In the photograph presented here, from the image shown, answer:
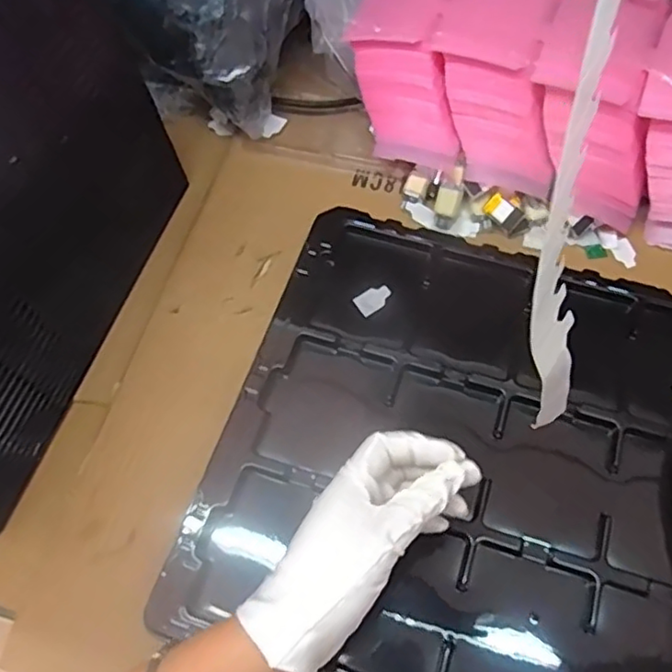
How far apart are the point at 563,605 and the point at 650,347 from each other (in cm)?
20.4

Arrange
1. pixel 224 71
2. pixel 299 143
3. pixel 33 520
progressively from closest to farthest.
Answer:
pixel 33 520 → pixel 224 71 → pixel 299 143

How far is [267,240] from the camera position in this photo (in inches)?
21.45

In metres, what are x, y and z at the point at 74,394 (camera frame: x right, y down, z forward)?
(-0.199, 0.044, 0.507)

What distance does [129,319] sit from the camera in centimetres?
52.5

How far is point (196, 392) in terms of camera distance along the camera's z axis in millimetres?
486

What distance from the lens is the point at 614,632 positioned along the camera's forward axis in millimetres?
435

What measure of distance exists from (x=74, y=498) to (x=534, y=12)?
50.5cm

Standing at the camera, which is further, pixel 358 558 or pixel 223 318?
pixel 223 318

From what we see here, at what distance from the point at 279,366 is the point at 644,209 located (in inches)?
13.02

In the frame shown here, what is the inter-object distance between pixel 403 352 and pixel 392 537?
18.2 cm

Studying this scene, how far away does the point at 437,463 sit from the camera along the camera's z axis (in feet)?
1.202

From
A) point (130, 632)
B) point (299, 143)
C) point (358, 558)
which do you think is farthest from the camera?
point (299, 143)

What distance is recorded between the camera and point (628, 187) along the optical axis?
49.7 centimetres

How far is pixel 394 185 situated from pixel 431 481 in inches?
11.94

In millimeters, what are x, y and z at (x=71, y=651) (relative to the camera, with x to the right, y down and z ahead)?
(-166, 200, 424)

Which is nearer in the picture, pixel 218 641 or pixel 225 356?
pixel 218 641

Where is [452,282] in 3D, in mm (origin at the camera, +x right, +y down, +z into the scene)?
(94, -43, 497)

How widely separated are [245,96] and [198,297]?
180 millimetres

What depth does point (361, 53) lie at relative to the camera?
1.675 feet

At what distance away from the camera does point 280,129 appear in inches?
23.35

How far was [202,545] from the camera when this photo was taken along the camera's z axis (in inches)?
16.78

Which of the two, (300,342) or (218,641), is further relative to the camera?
(300,342)
